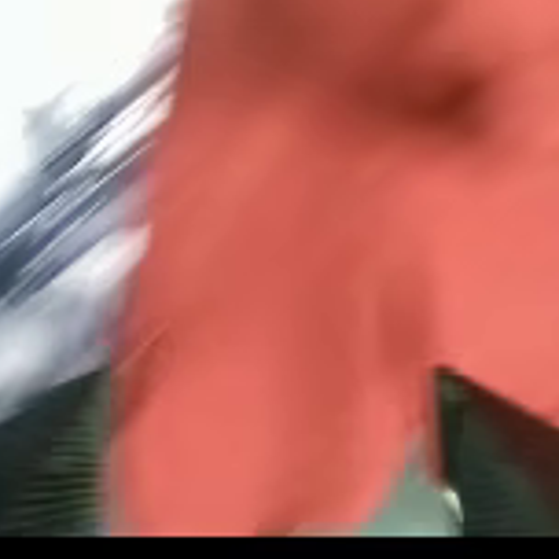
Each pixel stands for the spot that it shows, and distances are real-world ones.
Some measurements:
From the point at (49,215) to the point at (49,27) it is 0.065 metres.
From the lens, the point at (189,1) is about 0.302 metres away.
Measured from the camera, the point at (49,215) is 0.308 metres away.
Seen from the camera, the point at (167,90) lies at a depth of 0.312 metres.
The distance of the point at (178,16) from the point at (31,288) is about 0.110 metres.
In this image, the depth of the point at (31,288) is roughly 0.316 metres.
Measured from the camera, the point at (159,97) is 0.312 metres away.
